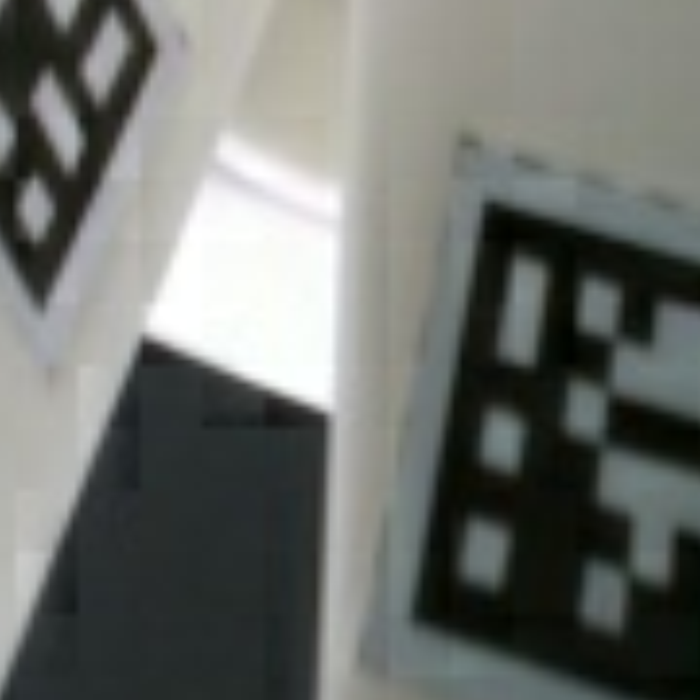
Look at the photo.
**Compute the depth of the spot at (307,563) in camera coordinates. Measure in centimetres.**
24.2

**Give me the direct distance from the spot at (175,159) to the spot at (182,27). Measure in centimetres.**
0.7

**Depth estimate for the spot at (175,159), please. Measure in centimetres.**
12.5

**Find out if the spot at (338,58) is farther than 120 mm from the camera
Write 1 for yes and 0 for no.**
1

